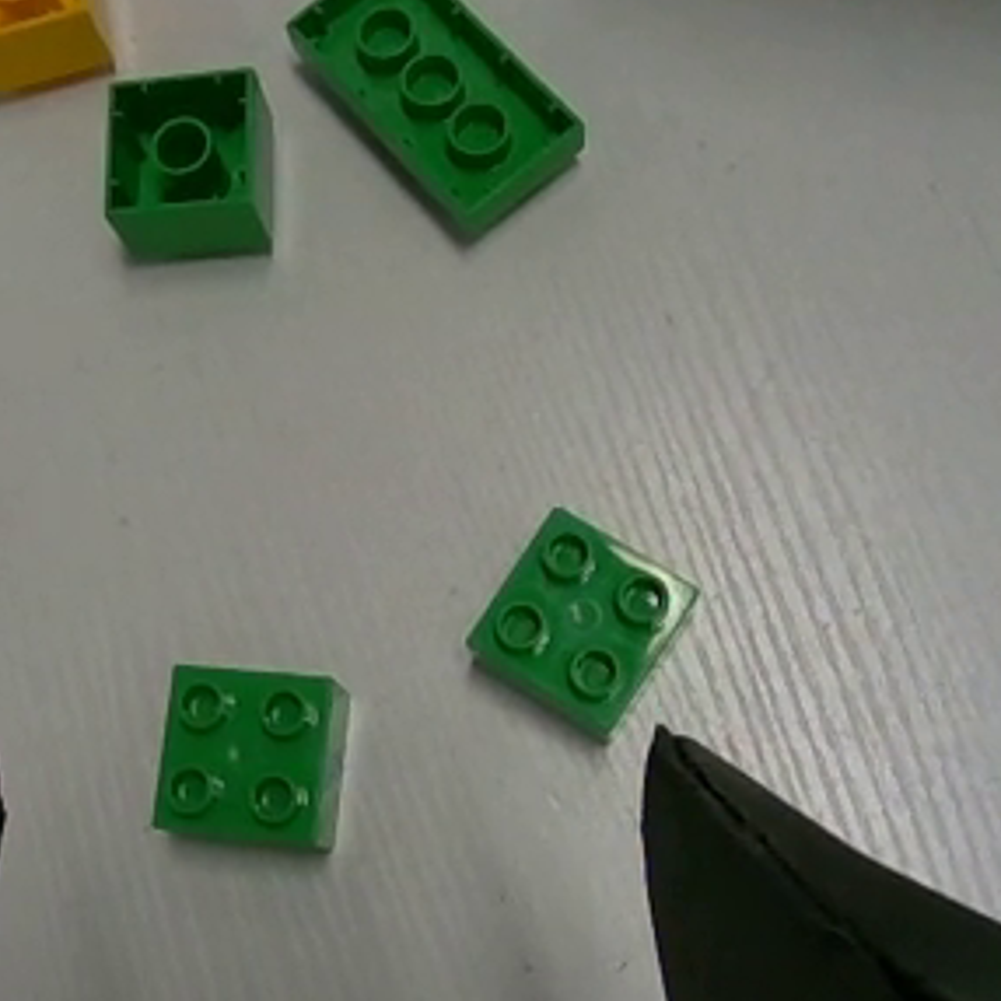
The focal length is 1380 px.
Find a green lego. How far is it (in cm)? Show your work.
Location: (411, 61)
Edge pixels: (380, 142), (491, 31)
Apparent size = sqrt((491 - 380)^2 + (142 - 31)^2) = 157 px
True size ≈ 3.4 cm
Distance = focal length * true size / apparent size = 1380 * 3.4 / 157 = 29.9 cm
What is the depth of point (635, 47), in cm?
29.9
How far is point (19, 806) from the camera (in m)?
0.281
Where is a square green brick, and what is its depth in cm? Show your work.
Location: (253, 736)
Edge pixels: (165, 747), (342, 767)
Apparent size = sqrt((342 - 165)^2 + (767 - 747)^2) = 178 px
True size ≈ 3.4 cm
Distance = focal length * true size / apparent size = 1380 * 3.4 / 178 = 26.4 cm
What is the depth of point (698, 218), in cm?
28.7
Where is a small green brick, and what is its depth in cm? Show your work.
Location: (190, 138)
Edge pixels: (189, 75), (189, 257)
Apparent size = 257 - 75 = 182 px
True size ≈ 3.8 cm
Distance = focal length * true size / apparent size = 1380 * 3.8 / 182 = 28.8 cm
